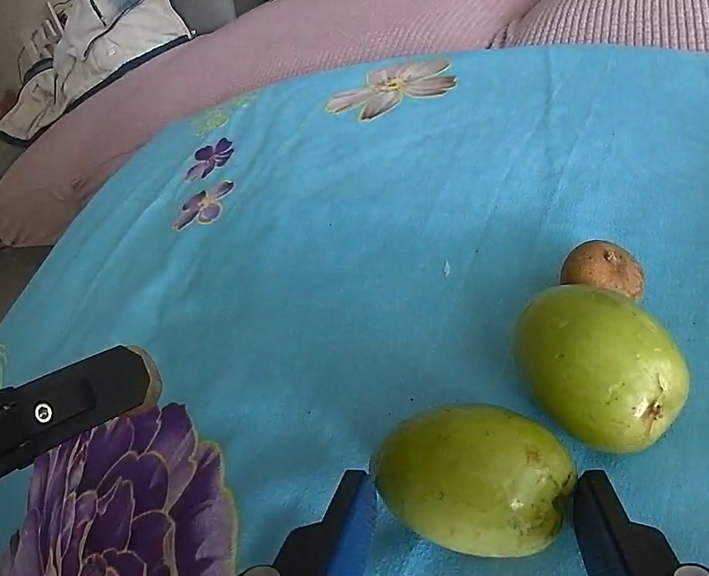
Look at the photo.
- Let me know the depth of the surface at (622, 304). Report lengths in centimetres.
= 11.2
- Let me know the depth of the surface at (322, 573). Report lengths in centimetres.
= 7.8
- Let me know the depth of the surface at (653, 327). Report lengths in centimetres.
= 10.6
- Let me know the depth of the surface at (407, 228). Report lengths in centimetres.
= 21.0
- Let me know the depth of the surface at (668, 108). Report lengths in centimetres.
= 20.0
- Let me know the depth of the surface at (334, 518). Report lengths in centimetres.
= 9.5
